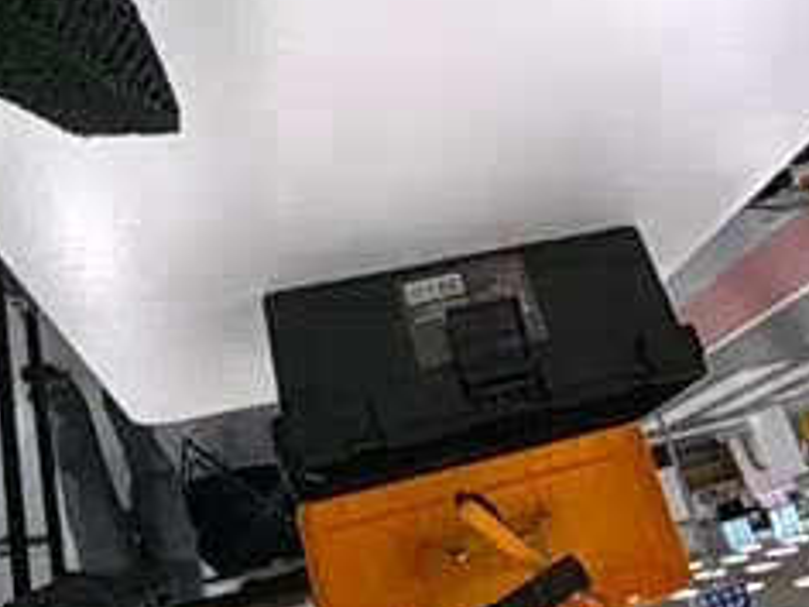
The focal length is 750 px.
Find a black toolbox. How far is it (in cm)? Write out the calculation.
Position in the image: (457, 361)
Edge pixels: (284, 398), (677, 319)
Apparent size = √((677 − 284)² + (398 − 319)²) = 401 px
Actual size ≈ 32.7 cm
Distance from the camera = focal length × actual size / apparent size = 750 × 32.7 / 401 = 61.2 cm
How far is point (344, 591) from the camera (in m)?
0.72
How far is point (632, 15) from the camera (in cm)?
39.6
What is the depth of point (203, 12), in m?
0.32
